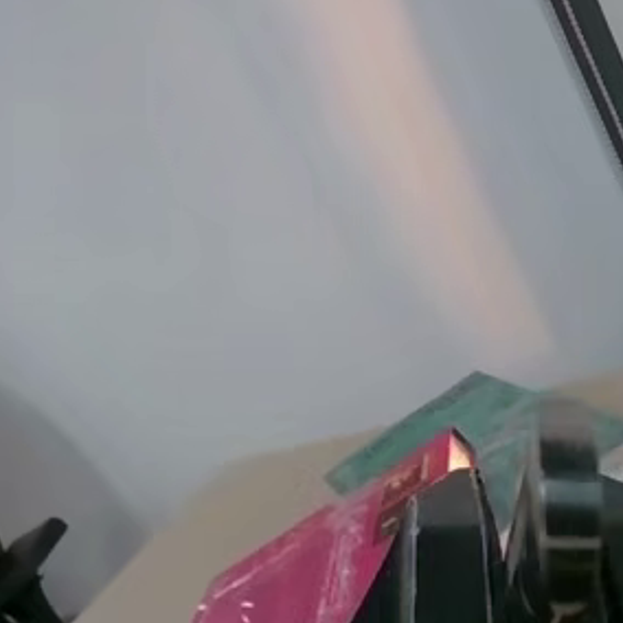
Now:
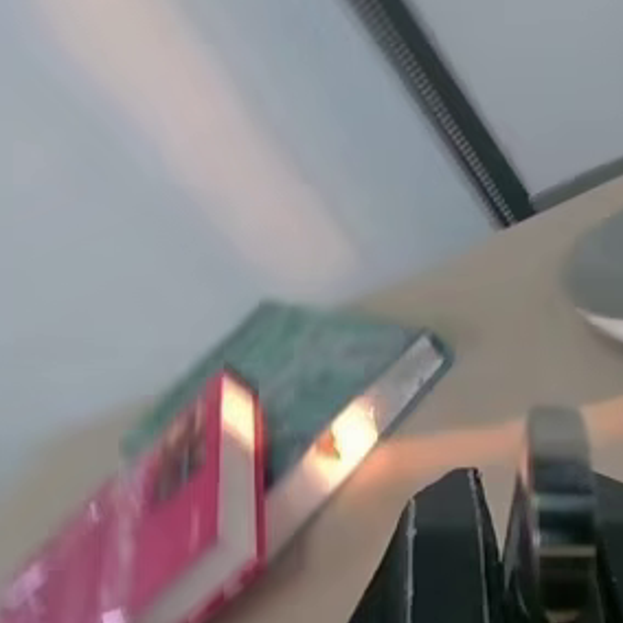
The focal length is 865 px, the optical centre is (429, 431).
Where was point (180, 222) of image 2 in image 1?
[400, 289]
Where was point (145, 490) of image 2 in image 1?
[366, 524]
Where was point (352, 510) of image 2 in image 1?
hidden
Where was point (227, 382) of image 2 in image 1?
[452, 439]
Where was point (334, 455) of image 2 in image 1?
hidden
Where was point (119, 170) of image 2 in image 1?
[357, 234]
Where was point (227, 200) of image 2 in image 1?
[447, 277]
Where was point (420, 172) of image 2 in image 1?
out of view
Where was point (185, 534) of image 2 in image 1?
hidden
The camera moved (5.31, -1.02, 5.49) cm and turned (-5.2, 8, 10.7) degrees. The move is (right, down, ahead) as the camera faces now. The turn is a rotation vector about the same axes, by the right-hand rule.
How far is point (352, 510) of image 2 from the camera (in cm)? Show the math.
Same point in image 1: hidden, so can't triangulate
Estimated depth ≈ 46.6 cm
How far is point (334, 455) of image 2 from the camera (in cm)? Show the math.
Same point in image 1: hidden, so can't triangulate
Estimated depth ≈ 47.5 cm
